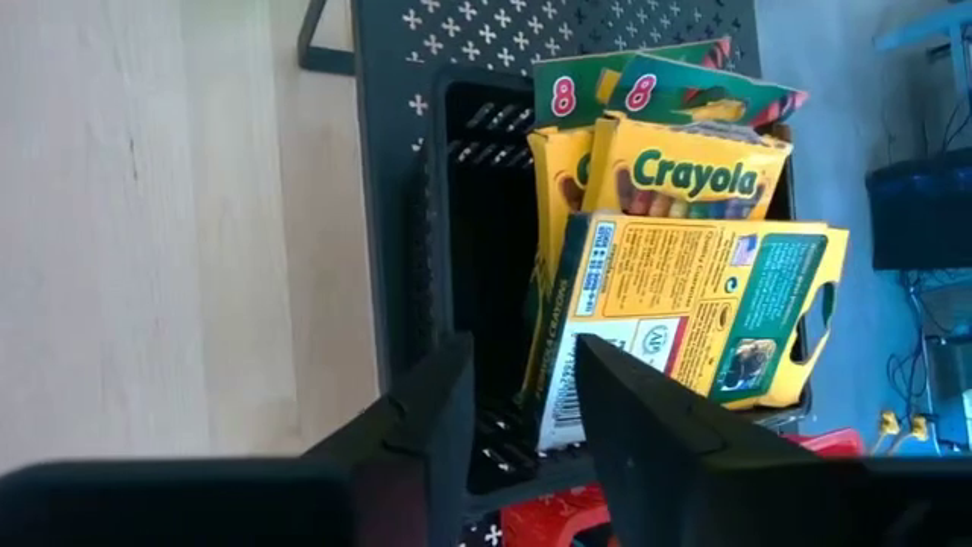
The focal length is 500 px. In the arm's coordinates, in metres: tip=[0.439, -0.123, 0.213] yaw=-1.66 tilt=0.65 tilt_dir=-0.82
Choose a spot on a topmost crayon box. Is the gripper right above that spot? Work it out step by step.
Topmost crayon box: pixel (691, 310)
Where the gripper would land: (419, 344)
Error right in the image ≈ 0.062 m
Error up in the image ≈ 0.012 m
Image right, in the arm's axes = (cos(yaw), sin(yaw)) = (cos(-1.66), sin(-1.66)) = (-0.089, -0.996)
Image up, in the arm's axes = (-sin(yaw), cos(yaw)) = (0.996, -0.089)
Move = error right · image right + error up · image up = 0.062 · (-0.089, -0.996) + 0.012 · (0.996, -0.089) = (0.006, -0.063) m
Target = tip + move = (0.439, -0.123) + (0.006, -0.063) = (0.445, -0.186) m
Distance to move = √(0.006² + (-0.063)²) = 0.063 m
Lined up (within 0.02 m)? 0.063 ≥ 0.02, so no
